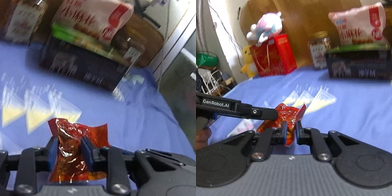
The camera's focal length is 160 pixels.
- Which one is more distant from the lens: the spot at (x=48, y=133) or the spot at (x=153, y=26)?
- The spot at (x=153, y=26).
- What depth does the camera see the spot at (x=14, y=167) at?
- Around 81 mm.
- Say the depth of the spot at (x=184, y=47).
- Around 657 mm.
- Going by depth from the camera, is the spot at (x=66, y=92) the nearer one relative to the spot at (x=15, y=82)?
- No.
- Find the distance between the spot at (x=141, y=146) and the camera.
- Around 312 mm.
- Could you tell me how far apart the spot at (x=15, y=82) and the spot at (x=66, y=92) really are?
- Around 102 mm.
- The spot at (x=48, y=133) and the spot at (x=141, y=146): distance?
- Around 196 mm.
